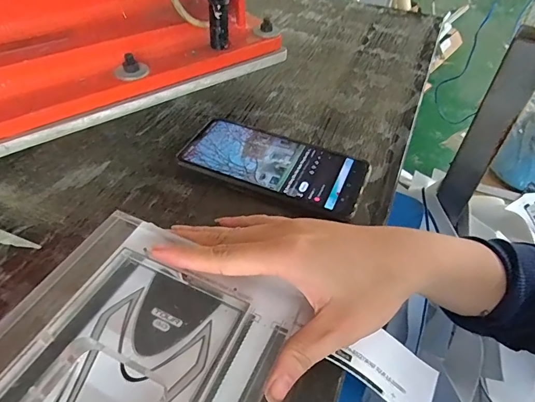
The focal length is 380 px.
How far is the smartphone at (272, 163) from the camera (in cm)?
34.0
